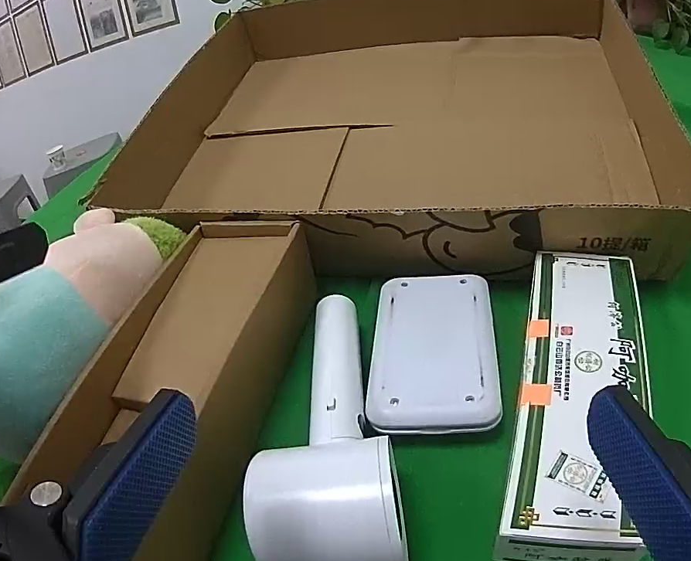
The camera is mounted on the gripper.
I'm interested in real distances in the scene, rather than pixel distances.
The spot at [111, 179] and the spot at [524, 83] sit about 42 cm from each other.
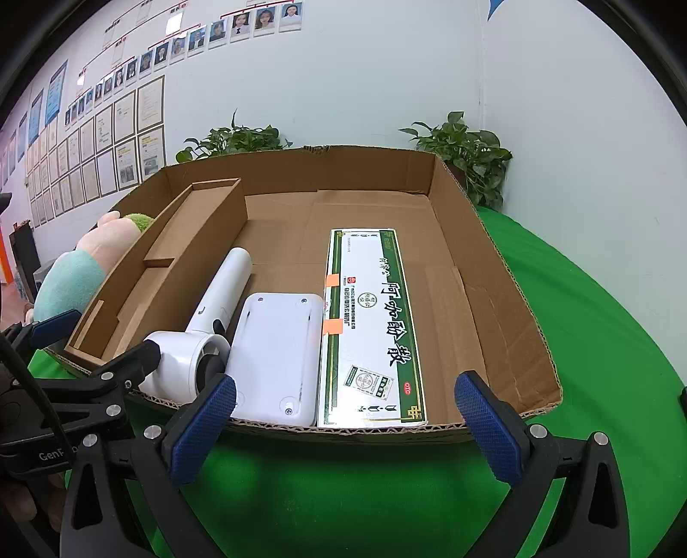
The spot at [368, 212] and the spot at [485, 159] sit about 75 cm from each other.
